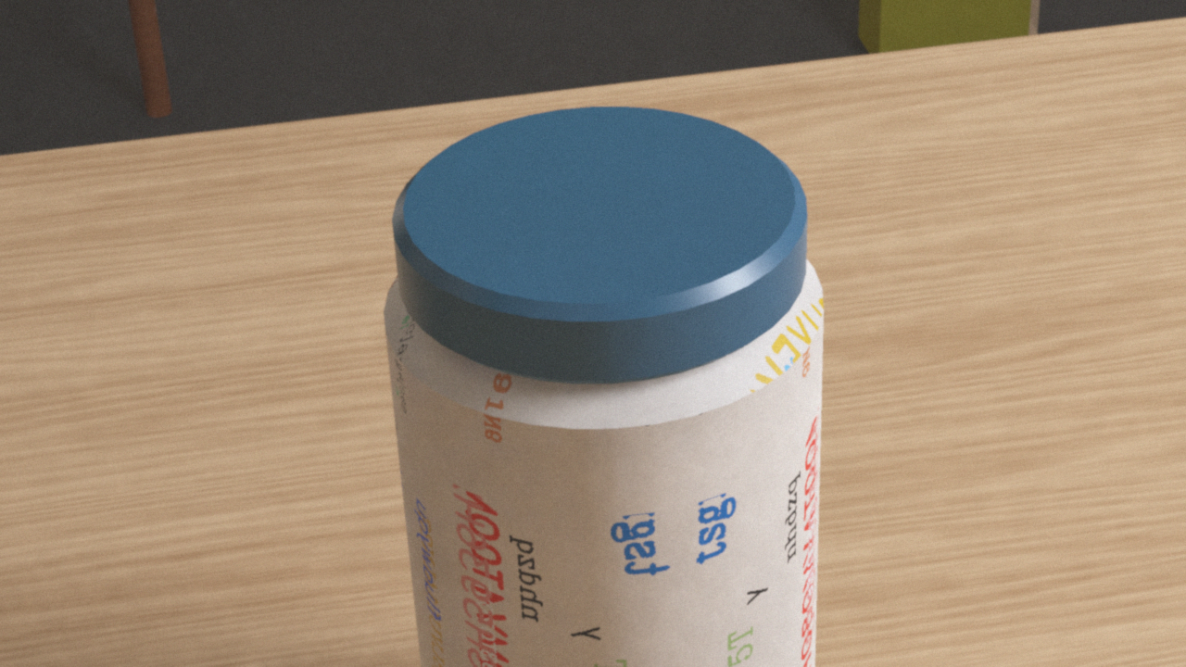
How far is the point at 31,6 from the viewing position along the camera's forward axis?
2.713m

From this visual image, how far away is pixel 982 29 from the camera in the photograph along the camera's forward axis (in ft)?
8.138

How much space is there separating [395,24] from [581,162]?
7.535 ft

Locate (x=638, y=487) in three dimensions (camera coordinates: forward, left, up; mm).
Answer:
(350, -7, -24)

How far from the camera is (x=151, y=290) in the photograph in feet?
2.016

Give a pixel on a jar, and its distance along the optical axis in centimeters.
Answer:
(608, 396), 34.5 centimeters

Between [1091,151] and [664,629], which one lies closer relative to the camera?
[664,629]

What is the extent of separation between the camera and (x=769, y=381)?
0.352 metres

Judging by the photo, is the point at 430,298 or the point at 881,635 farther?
the point at 881,635

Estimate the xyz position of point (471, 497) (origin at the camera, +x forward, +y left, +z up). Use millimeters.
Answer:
(360, 20, -27)

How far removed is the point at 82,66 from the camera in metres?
2.571

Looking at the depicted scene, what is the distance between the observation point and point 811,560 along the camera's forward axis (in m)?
0.390

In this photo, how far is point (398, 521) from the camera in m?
0.524

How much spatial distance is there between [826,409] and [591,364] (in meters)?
0.223

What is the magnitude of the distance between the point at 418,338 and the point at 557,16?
90.81 inches

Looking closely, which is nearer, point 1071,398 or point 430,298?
point 430,298

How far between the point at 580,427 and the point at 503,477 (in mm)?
18

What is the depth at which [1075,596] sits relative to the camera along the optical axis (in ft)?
1.615
